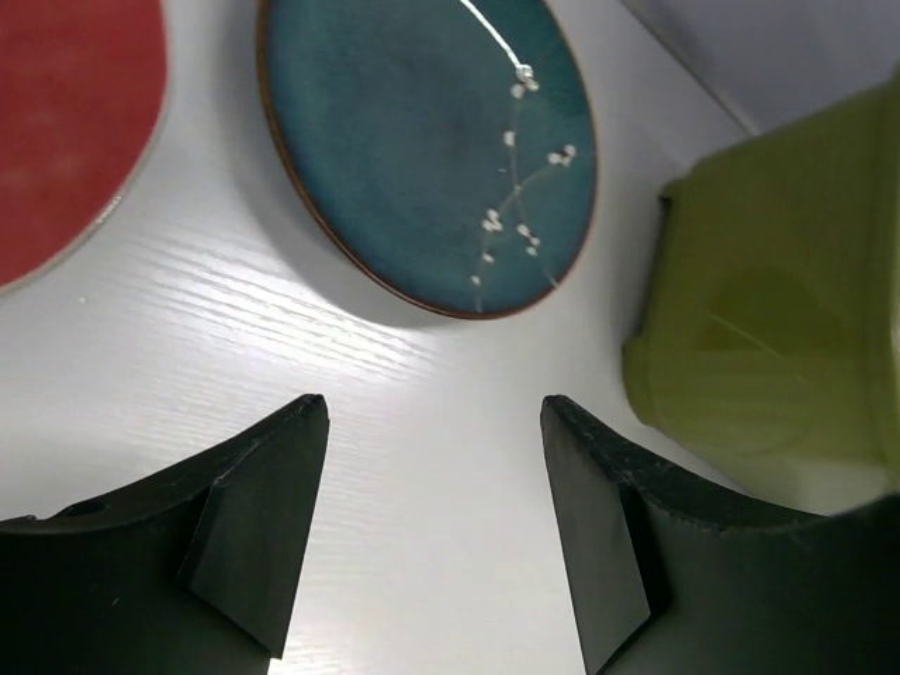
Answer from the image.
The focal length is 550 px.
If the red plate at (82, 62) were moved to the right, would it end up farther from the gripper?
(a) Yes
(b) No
(b)
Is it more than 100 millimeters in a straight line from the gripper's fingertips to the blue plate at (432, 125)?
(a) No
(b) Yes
(b)
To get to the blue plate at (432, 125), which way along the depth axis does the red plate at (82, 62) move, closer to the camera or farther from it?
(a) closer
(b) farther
(b)
